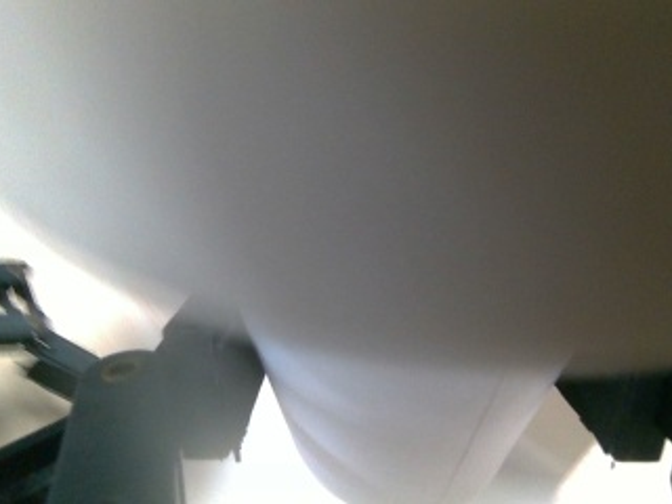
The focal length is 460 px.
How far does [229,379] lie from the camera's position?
77 millimetres

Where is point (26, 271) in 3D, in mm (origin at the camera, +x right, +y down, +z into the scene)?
(-124, 8, 189)

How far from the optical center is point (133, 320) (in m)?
0.240

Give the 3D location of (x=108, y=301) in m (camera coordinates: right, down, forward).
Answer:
(-0.121, 0.026, 0.249)

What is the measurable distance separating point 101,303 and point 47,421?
2.60 inches

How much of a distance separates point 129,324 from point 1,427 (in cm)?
6.5

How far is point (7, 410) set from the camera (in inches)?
7.98

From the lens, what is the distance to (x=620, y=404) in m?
0.072

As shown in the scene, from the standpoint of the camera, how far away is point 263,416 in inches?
7.72

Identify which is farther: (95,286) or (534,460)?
(95,286)

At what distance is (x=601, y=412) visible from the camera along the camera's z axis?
0.247 ft

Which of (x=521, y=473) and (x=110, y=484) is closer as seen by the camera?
(x=110, y=484)

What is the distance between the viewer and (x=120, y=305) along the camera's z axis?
24.6 cm

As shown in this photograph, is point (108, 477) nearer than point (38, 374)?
Yes

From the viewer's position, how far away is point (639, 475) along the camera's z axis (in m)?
0.179

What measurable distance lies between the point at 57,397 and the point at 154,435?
0.611 feet

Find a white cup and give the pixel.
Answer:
(389, 431)

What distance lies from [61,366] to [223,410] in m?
0.132
